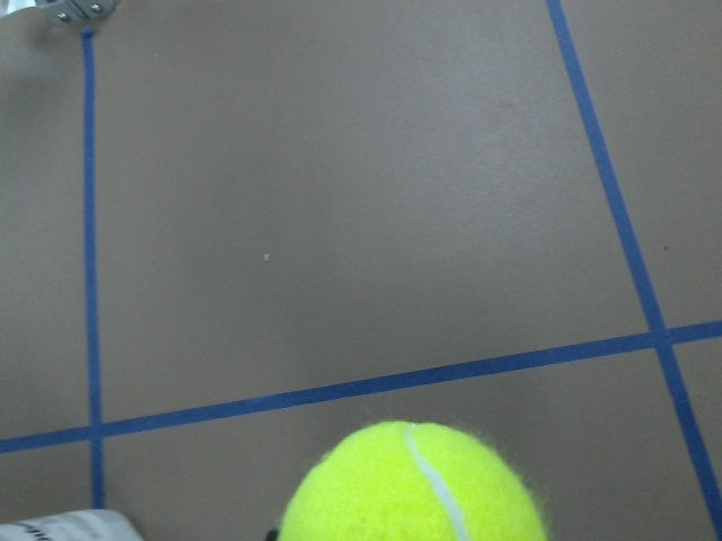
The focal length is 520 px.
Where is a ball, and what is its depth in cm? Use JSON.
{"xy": [399, 481], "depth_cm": 12.1}
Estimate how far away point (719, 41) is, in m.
0.38
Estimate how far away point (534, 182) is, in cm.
37.2
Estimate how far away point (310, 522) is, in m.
0.12
